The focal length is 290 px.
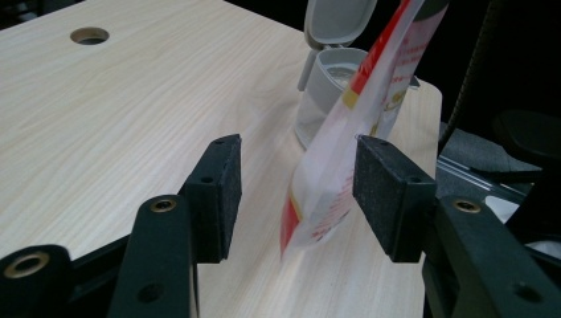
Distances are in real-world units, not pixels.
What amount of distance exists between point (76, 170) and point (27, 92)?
13.6cm

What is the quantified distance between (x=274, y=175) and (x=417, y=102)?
291 mm

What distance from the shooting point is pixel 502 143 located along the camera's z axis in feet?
1.208

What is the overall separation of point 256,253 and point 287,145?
13.9cm

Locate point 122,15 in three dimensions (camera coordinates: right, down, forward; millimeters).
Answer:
(-256, -233, 461)

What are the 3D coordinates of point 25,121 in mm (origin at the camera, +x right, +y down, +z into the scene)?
(-268, -40, 299)

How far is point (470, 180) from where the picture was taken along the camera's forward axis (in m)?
1.275

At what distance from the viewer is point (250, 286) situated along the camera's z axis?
238 mm

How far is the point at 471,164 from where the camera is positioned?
4.386 ft

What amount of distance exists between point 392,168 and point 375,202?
15 millimetres

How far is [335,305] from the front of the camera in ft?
0.794

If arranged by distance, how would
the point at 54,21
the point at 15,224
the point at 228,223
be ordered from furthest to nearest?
the point at 54,21 → the point at 15,224 → the point at 228,223

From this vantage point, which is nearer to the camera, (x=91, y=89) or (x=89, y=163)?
(x=89, y=163)

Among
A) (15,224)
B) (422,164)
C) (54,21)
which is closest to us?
(15,224)

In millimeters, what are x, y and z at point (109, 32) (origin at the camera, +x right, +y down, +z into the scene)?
(-256, -189, 425)

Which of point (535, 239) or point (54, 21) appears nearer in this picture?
point (535, 239)

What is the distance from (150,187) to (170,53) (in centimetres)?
23.4

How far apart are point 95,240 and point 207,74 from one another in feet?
0.836

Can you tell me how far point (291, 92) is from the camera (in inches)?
16.38

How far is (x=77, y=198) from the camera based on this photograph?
258mm

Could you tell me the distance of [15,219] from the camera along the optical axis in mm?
237

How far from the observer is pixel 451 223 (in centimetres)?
6.7
